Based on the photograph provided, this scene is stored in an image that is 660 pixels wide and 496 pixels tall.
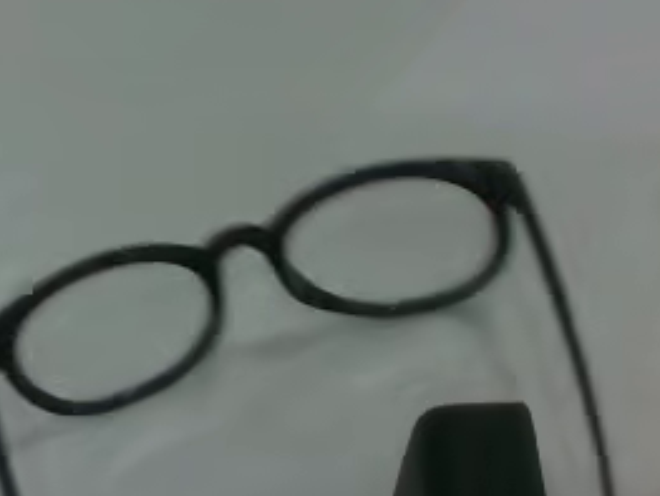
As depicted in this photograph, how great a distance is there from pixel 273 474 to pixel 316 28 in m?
0.16

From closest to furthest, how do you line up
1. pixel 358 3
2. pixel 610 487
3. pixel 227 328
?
pixel 610 487 → pixel 227 328 → pixel 358 3

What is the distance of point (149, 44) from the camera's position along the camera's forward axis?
501 millimetres

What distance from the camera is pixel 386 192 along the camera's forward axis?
436 mm

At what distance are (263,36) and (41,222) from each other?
9.4cm

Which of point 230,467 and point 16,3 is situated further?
point 16,3

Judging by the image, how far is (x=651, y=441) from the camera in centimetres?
36.7

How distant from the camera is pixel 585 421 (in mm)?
375

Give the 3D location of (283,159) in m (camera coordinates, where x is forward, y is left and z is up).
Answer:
(0.454, 0.014, 0.026)

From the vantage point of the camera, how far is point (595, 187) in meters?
0.42

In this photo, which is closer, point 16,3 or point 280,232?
point 280,232

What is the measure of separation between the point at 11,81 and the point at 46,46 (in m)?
0.02

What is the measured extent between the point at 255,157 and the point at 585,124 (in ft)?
0.31

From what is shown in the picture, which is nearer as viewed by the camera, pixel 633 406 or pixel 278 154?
pixel 633 406

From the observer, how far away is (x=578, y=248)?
1.341 feet

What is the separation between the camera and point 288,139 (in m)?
0.46

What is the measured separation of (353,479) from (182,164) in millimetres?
128

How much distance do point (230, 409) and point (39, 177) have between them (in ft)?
0.38

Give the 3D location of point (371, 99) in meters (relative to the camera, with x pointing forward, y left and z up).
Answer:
(0.462, -0.012, 0.044)

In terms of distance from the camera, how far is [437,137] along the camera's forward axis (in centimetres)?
44.5

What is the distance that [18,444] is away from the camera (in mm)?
408

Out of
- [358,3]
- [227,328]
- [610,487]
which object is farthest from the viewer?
[358,3]

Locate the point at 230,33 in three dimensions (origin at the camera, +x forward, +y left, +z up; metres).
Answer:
(0.495, 0.032, 0.069)
